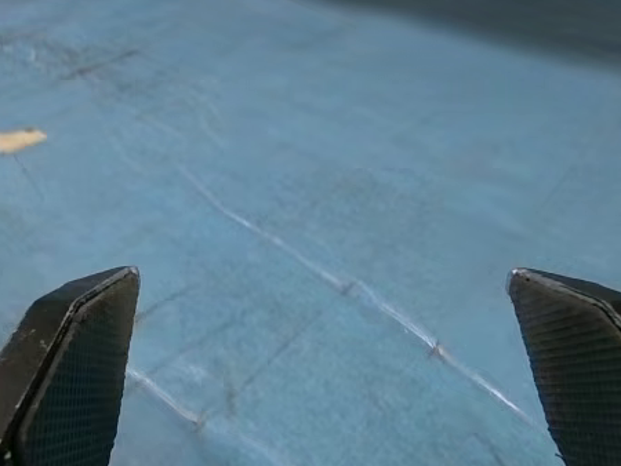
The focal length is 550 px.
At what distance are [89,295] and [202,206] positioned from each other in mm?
153

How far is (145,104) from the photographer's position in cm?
30.6

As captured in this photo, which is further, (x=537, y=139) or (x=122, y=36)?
(x=122, y=36)

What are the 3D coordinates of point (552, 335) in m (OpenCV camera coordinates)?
(0.039, 0.017, 0.092)

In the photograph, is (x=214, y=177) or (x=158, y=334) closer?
(x=158, y=334)

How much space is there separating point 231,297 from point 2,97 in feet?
0.745

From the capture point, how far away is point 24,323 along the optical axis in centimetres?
7.2

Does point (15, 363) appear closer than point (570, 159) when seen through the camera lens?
Yes

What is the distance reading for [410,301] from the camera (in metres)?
0.196

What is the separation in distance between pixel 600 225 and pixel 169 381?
0.600 feet

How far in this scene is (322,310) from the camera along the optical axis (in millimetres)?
191

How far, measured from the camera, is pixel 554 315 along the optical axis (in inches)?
3.61

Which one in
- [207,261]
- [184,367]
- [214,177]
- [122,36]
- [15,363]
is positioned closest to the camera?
[15,363]

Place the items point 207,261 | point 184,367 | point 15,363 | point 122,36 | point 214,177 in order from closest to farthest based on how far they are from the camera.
point 15,363, point 184,367, point 207,261, point 214,177, point 122,36

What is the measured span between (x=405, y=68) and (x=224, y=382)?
259 millimetres

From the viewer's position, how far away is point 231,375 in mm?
169

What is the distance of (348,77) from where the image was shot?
0.343 metres

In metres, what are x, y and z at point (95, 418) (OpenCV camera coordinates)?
(-0.031, 0.027, 0.076)

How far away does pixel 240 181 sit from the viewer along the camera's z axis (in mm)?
247

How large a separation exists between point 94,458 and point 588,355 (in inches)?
2.87

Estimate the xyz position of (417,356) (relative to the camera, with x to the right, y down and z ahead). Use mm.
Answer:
(34, 40, 178)

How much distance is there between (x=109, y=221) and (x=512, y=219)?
169mm

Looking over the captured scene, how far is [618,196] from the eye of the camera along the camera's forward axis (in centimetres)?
25.1
